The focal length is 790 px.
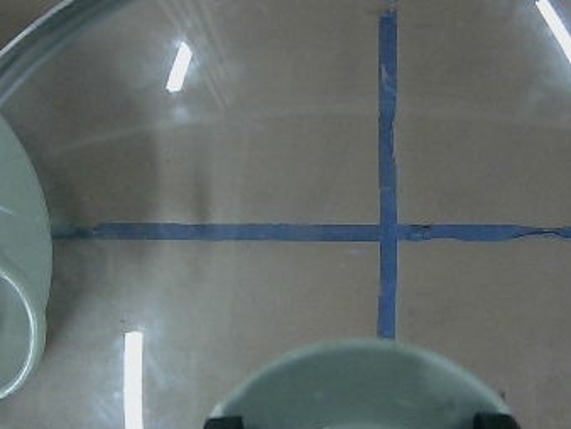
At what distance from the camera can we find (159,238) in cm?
47.5

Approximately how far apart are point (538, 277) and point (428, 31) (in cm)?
15.7

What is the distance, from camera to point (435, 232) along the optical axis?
458mm

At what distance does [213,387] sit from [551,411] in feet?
0.659

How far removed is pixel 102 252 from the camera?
0.476 metres

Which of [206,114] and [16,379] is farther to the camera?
[206,114]

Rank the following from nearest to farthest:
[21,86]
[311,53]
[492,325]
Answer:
[21,86] < [311,53] < [492,325]

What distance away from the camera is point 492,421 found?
14.9 cm

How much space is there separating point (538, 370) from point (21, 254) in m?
0.299

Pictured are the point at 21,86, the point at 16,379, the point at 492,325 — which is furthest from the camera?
the point at 492,325

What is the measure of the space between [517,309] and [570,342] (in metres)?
0.036

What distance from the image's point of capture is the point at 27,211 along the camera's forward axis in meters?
0.398

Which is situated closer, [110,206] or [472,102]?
[472,102]

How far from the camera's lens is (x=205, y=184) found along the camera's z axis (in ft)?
1.530

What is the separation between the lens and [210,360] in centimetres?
47.9

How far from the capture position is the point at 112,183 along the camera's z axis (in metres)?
0.463

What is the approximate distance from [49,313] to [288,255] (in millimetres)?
143

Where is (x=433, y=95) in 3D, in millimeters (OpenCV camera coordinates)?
(84, -68, 442)

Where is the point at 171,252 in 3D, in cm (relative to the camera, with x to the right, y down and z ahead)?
(-6.9, 2.3, 47.6)

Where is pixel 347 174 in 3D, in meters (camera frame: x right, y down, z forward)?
(0.036, -0.023, 0.458)

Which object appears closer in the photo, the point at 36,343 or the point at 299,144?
the point at 36,343

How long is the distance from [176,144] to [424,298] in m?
0.171

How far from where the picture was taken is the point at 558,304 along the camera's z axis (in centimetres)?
45.9
